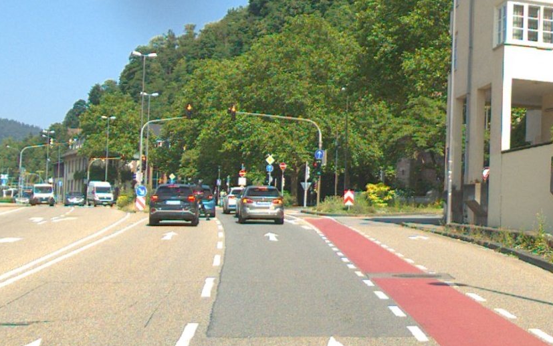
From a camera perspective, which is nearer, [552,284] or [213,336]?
[213,336]

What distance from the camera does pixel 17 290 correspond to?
15593mm

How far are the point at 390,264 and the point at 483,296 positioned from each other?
6.99 metres

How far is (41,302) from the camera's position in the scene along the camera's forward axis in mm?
14060

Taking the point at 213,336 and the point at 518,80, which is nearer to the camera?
the point at 213,336

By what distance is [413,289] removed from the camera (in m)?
15.9

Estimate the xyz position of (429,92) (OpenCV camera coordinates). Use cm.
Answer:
(1083, -543, 7590)

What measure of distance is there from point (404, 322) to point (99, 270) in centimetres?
881

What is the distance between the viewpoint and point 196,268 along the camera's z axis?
19926mm

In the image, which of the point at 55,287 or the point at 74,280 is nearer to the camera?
the point at 55,287

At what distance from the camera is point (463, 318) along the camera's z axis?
12238 mm

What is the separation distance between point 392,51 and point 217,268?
61205 mm

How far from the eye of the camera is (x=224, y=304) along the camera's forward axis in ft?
44.8

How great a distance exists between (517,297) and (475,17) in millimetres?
30035

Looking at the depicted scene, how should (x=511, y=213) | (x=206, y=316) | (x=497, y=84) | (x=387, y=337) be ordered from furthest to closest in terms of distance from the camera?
(x=497, y=84) > (x=511, y=213) > (x=206, y=316) > (x=387, y=337)

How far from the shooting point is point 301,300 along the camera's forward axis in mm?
14234

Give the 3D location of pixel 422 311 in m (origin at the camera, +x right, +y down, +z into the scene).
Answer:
(1.78, 1.61, 13.06)

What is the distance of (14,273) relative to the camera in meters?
18.8

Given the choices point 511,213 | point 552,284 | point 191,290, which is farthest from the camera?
point 511,213

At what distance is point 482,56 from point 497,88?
273 cm

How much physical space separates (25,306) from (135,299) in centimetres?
154

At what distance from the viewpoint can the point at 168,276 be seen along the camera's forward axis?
18250 millimetres

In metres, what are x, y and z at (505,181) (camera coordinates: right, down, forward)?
(8.25, 0.30, 38.50)
